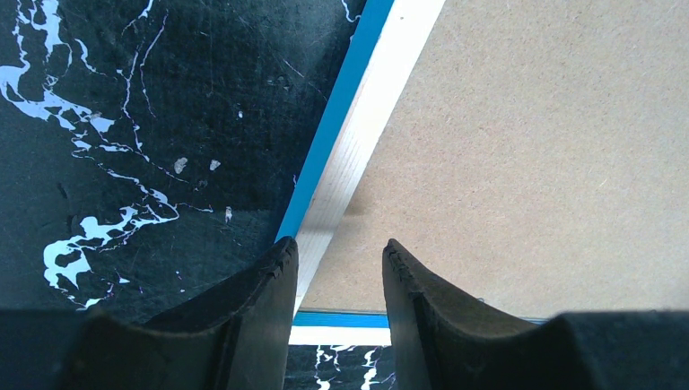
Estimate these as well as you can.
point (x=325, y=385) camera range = 26.4 centimeters
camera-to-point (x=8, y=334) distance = 3.2 centimeters
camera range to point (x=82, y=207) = 14.1 centimeters
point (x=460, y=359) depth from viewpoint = 5.1 centimeters
